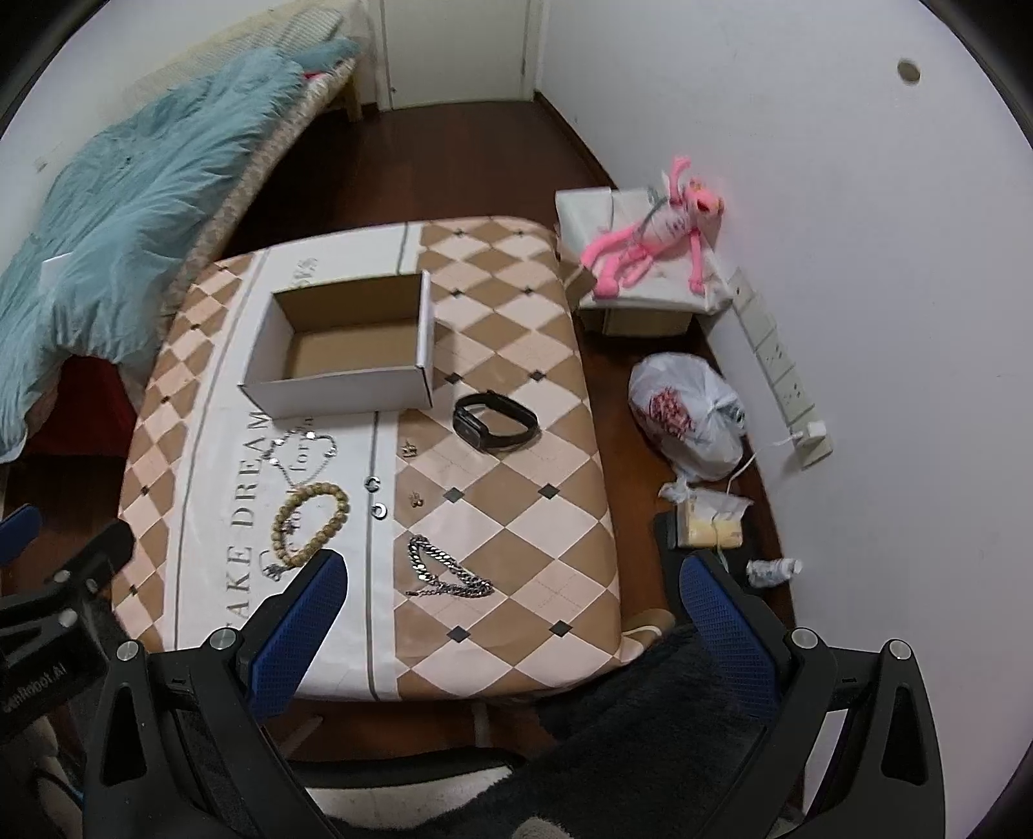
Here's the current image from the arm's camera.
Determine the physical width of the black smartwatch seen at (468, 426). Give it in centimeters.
Roughly 7.5 centimeters.
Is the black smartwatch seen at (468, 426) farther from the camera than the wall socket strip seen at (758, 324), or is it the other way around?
The wall socket strip.
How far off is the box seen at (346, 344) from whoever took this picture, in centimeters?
Roughly 40.6 centimeters.
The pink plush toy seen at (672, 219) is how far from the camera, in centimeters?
Roughly 76.5 centimeters.
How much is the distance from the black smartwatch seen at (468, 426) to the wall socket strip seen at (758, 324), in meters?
Roughly 0.698 meters.
